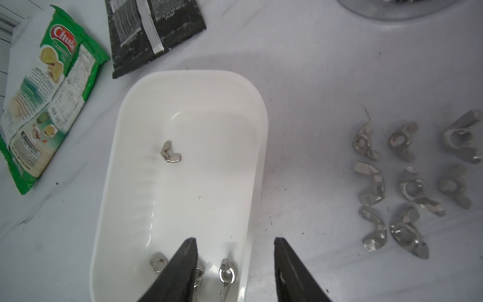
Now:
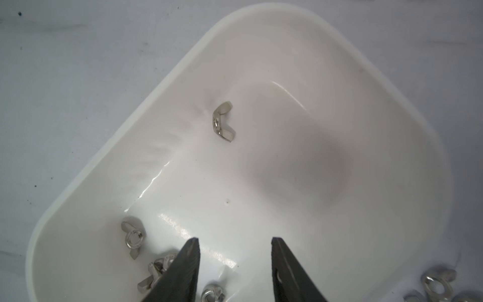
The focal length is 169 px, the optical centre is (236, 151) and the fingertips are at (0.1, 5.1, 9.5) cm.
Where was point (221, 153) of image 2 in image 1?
[179, 171]
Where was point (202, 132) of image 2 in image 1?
[163, 167]
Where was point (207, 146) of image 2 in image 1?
[170, 173]
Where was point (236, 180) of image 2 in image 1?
[198, 180]
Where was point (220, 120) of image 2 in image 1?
[167, 153]
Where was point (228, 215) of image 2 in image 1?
[206, 206]
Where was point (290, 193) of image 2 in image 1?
[234, 161]
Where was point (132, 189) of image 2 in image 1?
[143, 233]
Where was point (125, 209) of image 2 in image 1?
[144, 248]
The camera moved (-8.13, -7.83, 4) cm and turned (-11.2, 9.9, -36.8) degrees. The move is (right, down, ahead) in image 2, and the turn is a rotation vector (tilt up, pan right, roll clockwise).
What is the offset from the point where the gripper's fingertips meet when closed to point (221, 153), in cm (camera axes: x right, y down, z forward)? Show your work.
Same point in image 1: (179, 171)
Lens distortion: small
With the camera's turn undone = (179, 171) rotated by (11.2, -9.9, 36.8) degrees = (155, 89)
Parallax in x = 155 - 221 = -66 px
Pixels from centre = 155 - 236 = -81 px
Depth = (focal length * move right - pixels from centre * move ahead) / parallax = (169 * (-8.13) - (-81) * 4) / (-66) = (-1373.97 - (-324)) / (-66) = -1049.97 / (-66) = 15.9 cm
Right of the camera = (x - centre x) * depth / focal length = (221 - 236) * 15.9 / 169 = -1.4 cm
Down from the camera = (y - centre y) * depth / focal length = (153 - 151) * 15.9 / 169 = 0.2 cm
Offset = (right, down, depth) - fingertips = (-1.4, 0.2, 15.9) - (0.1, 5.1, 9.5) = (-1.5, -4.9, 6.4) cm
Would closing now pinch that exact spot? no
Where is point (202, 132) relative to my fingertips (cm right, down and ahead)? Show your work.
Same point in image 1: (163, 167)
Lens distortion: small
With the camera's turn undone = (163, 167) rotated by (11.2, -9.9, 36.8) degrees = (141, 73)
Parallax in x = 141 - 202 = -61 px
Pixels from centre = 141 - 236 = -95 px
Depth = (focal length * move right - pixels from centre * move ahead) / parallax = (169 * (-8.13) - (-95) * 4) / (-61) = (-1373.97 - (-380)) / (-61) = -993.97 / (-61) = 16.3 cm
Right of the camera = (x - centre x) * depth / focal length = (202 - 236) * 16.3 / 169 = -3.3 cm
Down from the camera = (y - centre y) * depth / focal length = (132 - 151) * 16.3 / 169 = -1.8 cm
Offset = (right, down, depth) - fingertips = (-3.3, -1.8, 16.3) - (0.1, 5.1, 9.5) = (-3.4, -6.9, 6.8) cm
Would closing now pinch that exact spot? no
